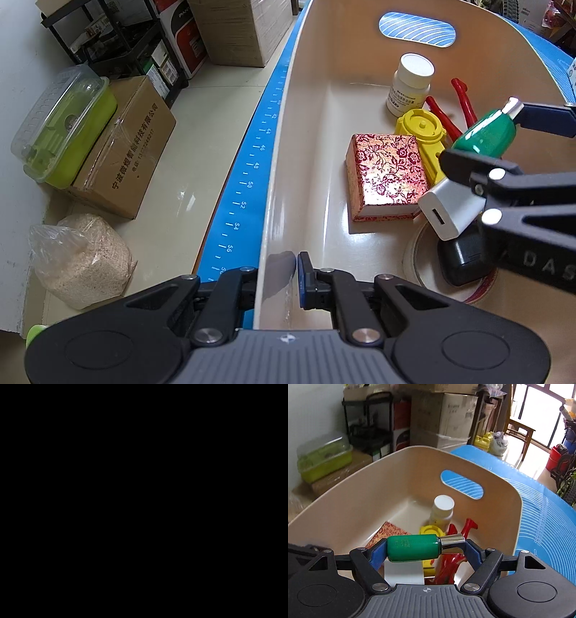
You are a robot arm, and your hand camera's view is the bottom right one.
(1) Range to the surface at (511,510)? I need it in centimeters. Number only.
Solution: 19.5
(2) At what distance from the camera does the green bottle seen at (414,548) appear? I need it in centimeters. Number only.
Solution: 11.8
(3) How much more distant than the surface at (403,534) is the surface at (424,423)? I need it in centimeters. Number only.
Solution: 62.6
